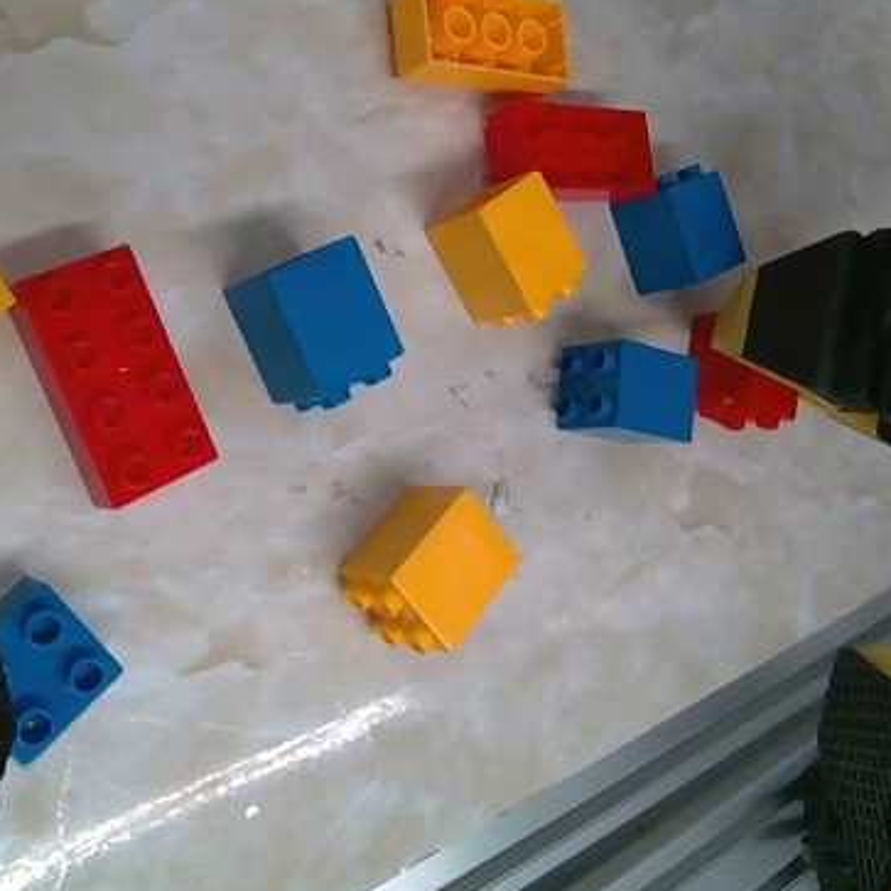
Q1. Reading the objects left to right like words in a sentence, does the blue lego located at <312, 317> come after or before the blue brick located at <624, 389>?
a: before b: after
A1. a

Q2. Supposing the image were spun a quarter turn four times, would the blue lego located at <312, 317> lie to the right or left of the blue brick located at <624, 389>?
a: left b: right
A2. a

